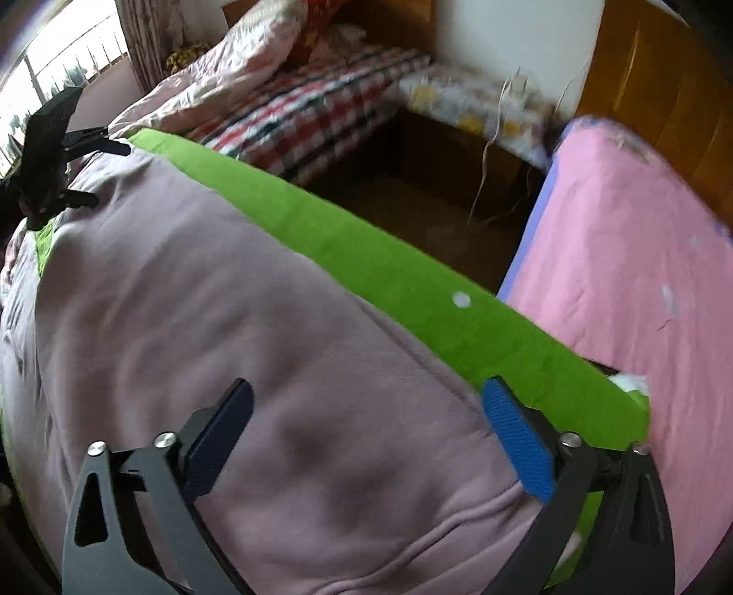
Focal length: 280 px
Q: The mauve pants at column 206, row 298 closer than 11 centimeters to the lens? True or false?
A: False.
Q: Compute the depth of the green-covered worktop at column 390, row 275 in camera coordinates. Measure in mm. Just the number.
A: 163
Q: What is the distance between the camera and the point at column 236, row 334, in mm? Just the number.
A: 142
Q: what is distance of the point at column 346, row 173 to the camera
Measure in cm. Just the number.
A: 96.3
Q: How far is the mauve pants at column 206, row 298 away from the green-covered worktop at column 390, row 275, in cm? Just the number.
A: 11.2
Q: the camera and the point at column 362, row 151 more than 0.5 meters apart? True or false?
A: True.
